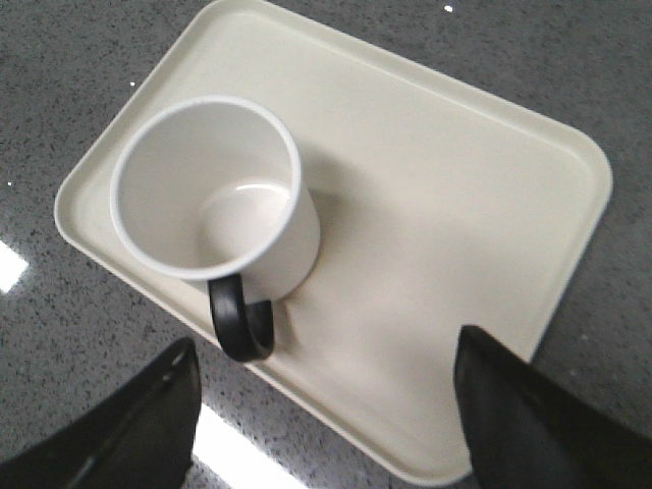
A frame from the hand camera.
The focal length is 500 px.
Operator: Is the mug rightward of where the gripper currently is?
(A) Yes (B) No
Robot: B
Operator: Gripper needs to go left or right to reach the handle?
(A) left (B) right
Robot: A
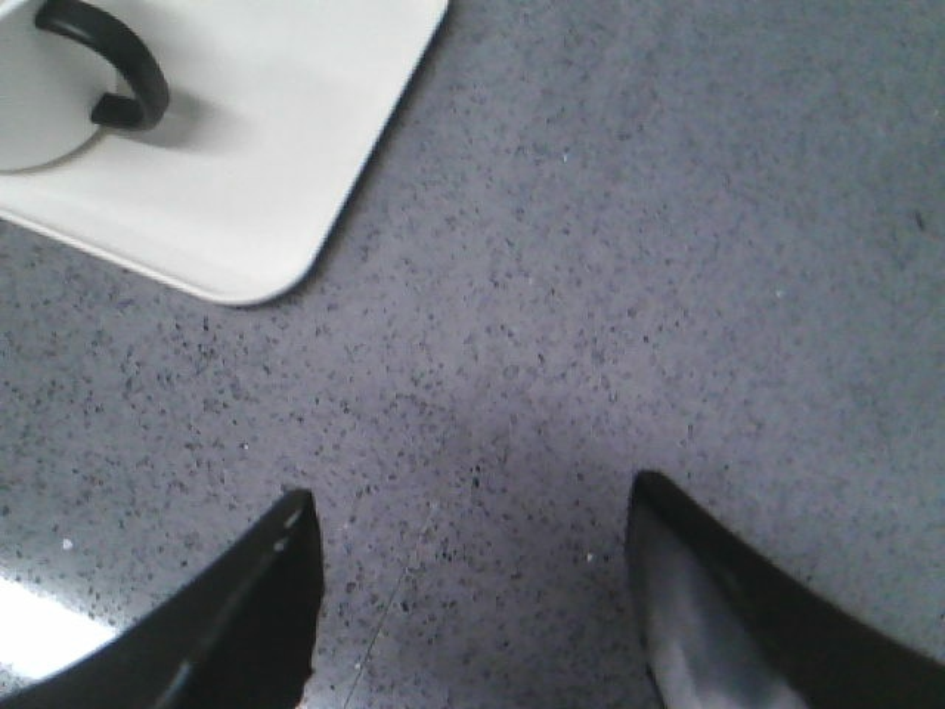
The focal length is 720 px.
Operator: Is the handle rightward of where the gripper currently is?
(A) Yes (B) No
Robot: B
Operator: Gripper needs to go left or right to reach the mug?
(A) right (B) left
Robot: B
